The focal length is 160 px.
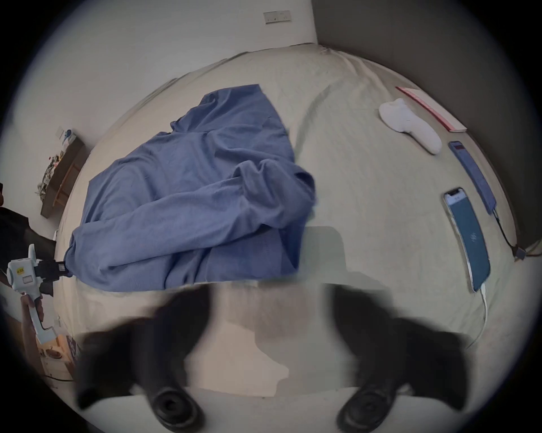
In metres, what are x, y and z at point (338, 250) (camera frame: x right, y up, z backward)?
(0.064, -0.032, -0.142)

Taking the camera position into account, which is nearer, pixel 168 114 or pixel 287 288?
pixel 287 288

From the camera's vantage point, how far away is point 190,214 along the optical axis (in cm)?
19.9

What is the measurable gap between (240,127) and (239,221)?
0.546 ft

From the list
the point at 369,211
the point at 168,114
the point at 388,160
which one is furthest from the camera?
the point at 168,114

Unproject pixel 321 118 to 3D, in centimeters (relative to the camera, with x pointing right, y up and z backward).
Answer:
(8.4, 16.3, -22.7)

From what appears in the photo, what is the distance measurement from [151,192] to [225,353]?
0.837ft

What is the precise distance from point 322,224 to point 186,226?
0.17m

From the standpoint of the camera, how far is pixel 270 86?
31.6 centimetres

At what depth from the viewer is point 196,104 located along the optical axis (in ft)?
1.15

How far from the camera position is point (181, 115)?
1.110ft

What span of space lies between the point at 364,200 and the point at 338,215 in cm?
3.7

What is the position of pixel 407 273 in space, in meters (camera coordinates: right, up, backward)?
(0.137, -0.057, -0.117)

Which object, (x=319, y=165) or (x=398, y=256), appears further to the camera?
(x=319, y=165)

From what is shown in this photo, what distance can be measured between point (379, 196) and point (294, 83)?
1.146ft

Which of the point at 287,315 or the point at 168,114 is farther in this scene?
the point at 168,114

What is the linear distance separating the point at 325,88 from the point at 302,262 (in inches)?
14.70

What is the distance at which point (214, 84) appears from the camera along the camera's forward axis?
411 millimetres

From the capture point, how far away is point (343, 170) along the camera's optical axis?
0.583ft

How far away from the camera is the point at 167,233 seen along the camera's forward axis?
0.628ft

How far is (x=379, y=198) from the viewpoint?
0.15 metres

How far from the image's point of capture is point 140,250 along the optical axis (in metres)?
0.19

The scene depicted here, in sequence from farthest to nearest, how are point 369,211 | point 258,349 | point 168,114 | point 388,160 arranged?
point 168,114 → point 388,160 → point 369,211 → point 258,349
